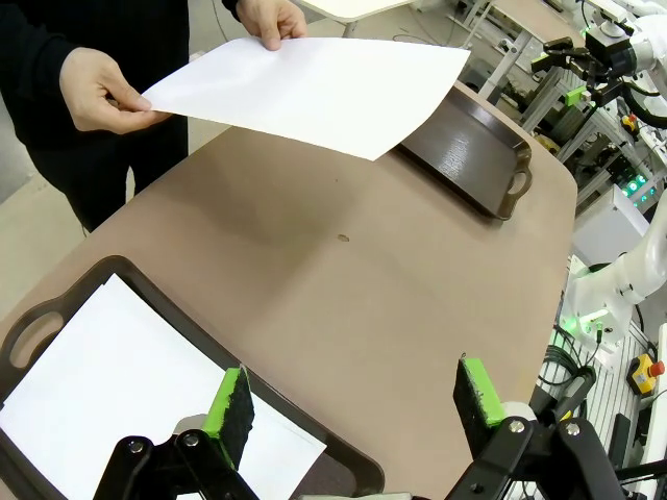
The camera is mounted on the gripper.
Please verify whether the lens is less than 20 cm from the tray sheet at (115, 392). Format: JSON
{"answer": false}
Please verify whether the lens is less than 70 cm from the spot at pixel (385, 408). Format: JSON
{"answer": true}
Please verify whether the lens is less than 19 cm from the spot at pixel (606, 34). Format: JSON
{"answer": false}
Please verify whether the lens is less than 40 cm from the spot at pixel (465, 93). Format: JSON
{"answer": false}
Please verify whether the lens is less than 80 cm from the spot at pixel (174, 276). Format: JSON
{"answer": true}
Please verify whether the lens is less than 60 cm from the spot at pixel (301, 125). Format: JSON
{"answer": true}
